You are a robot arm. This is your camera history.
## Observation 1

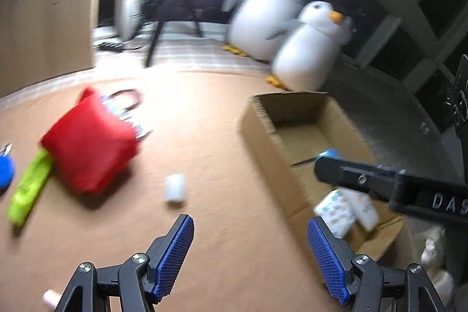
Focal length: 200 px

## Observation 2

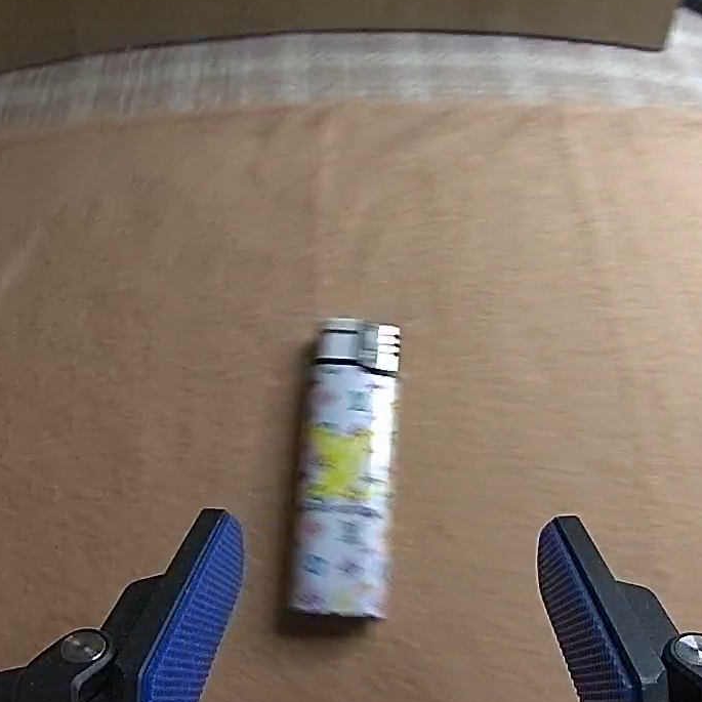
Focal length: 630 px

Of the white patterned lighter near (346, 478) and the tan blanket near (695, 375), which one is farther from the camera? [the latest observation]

tan blanket

